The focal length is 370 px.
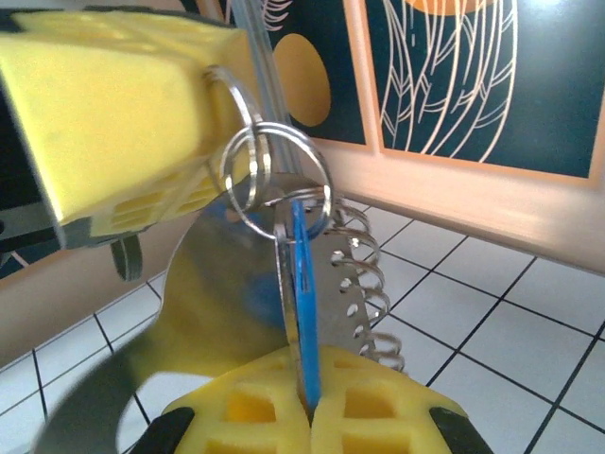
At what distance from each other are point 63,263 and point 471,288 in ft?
2.154

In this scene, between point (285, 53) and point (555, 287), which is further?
point (285, 53)

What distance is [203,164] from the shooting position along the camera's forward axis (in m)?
0.067

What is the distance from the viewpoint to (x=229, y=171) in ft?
0.262

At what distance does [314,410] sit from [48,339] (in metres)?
0.717

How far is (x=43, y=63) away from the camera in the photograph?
60 mm

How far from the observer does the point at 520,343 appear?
0.407 meters

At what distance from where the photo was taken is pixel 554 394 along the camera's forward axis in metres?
0.355

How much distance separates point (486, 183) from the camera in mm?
543

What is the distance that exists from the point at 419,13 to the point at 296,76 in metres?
0.299

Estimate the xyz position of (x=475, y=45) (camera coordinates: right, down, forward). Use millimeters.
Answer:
(216, -230, 459)

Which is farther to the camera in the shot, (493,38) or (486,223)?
(486,223)

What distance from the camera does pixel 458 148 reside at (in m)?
0.549

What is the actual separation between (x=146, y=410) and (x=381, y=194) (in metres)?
0.526

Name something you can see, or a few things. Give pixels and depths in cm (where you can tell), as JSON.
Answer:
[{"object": "spring-like coil", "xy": [364, 273]}, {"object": "key", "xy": [302, 284], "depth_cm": 7.4}, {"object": "keyring", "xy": [327, 194]}]

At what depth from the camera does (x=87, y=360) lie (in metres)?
0.552

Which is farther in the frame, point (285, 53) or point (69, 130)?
point (285, 53)

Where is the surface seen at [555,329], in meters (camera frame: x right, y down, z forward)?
(0.281, 0.110, 0.411)
